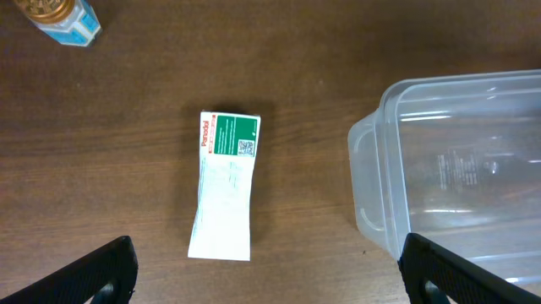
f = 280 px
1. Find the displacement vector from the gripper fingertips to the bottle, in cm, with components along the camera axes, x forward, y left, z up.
(12.1, 16.4, 14.1)
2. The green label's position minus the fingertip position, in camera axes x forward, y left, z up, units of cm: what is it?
(13.7, 3.0, 5.5)
